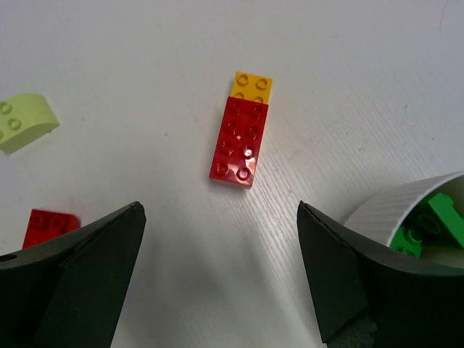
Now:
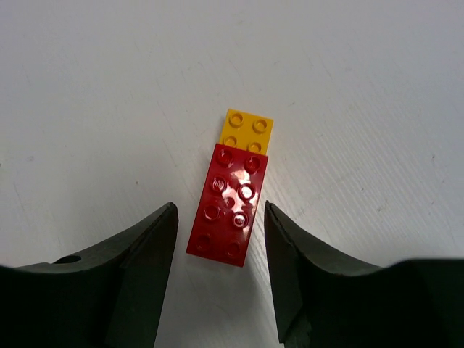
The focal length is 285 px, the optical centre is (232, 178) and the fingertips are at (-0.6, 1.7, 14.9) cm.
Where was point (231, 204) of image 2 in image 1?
[241, 140]
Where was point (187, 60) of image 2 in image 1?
[200, 34]
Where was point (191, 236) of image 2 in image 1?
[213, 163]
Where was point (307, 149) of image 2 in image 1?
[301, 103]
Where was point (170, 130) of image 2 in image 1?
[190, 91]
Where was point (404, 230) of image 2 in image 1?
[380, 165]
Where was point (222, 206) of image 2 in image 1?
[234, 141]
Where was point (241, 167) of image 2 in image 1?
[248, 114]
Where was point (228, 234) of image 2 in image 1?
[240, 162]
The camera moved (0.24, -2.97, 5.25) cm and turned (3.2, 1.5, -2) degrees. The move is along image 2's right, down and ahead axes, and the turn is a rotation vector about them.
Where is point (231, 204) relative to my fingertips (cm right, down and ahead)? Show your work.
Same point in image 1: (241, 140)
Lens distortion: small
Without the rotation = (241, 140) rotated by (-3.2, -1.5, 2) degrees = (235, 156)
Disparity in y = 156 − 204 = -48 px
Pixels from centre = 156 − 178 = -22 px
Depth = (focal length × move down − pixels from centre × move ahead) / disparity = (285 × (-2.97) − (-22) × 5.25) / (-48) = (-846.45 − (-115.5)) / (-48) = -730.95 / (-48) = 15.2 cm
Right of the camera = (x − centre x) × depth / focal length = (231 − 232) × 15.2 / 285 = -0.1 cm
Down from the camera = (y − centre y) × depth / focal length = (204 − 178) × 15.2 / 285 = 1.4 cm
Offset = (right, down, depth) − fingertips = (-0.1, 1.4, 15.2) − (-0.6, 1.7, 14.9) = (0.5, -0.3, 0.3) cm
Between the fingers? yes
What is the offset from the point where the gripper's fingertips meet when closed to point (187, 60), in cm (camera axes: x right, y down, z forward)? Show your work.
Same point in image 1: (200, 34)
Lens distortion: small
Without the rotation = (200, 34) rotated by (-3.2, -1.5, 2) degrees = (198, 52)
Disparity in x = 198 − 187 = 11 px
Pixels from centre = 198 − 232 = -34 px
Depth = (focal length × move right − pixels from centre × move ahead) / disparity = (285 × 0.24 − (-34) × 5.25) / 11 = (68.4 − (-178.5)) / 11 = 246.9 / 11 = 22.4 cm
Right of the camera = (x − centre x) × depth / focal length = (187 − 232) × 22.4 / 285 = -3.5 cm
Down from the camera = (y − centre y) × depth / focal length = (60 − 178) × 22.4 / 285 = -9.3 cm
Offset = (right, down, depth) − fingertips = (-3.5, -9.3, 22.4) − (-0.6, 1.7, 14.9) = (-2.9, -11.0, 7.5) cm
Between the fingers? no
